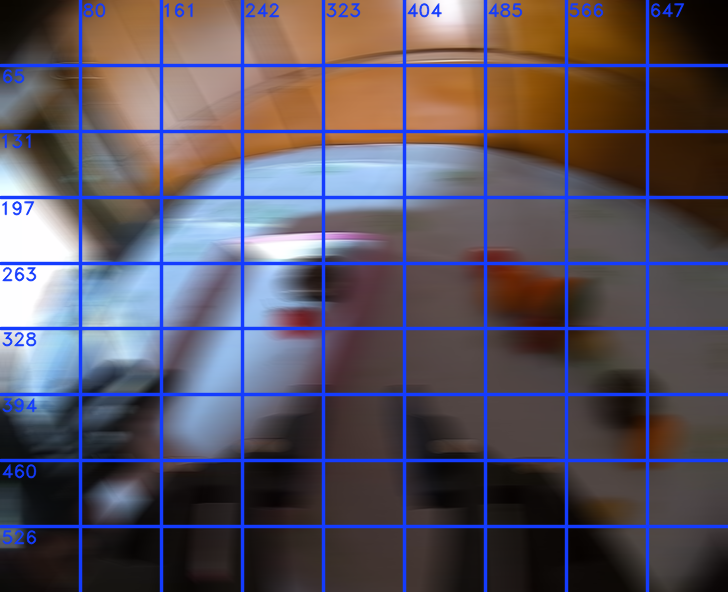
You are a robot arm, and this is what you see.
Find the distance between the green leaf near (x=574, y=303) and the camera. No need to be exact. 148 mm
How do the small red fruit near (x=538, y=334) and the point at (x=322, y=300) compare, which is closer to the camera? the small red fruit near (x=538, y=334)
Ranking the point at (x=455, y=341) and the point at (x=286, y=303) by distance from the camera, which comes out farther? the point at (x=286, y=303)
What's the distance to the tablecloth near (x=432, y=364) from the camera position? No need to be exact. 191 mm
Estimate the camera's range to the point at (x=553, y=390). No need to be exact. 155 mm
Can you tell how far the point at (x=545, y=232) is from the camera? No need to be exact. 226 mm
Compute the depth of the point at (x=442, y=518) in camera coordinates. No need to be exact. 132 mm
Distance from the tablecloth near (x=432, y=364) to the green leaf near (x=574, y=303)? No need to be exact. 112 mm
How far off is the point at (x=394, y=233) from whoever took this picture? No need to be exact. 271 mm
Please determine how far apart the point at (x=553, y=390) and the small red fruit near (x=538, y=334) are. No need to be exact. 42 mm
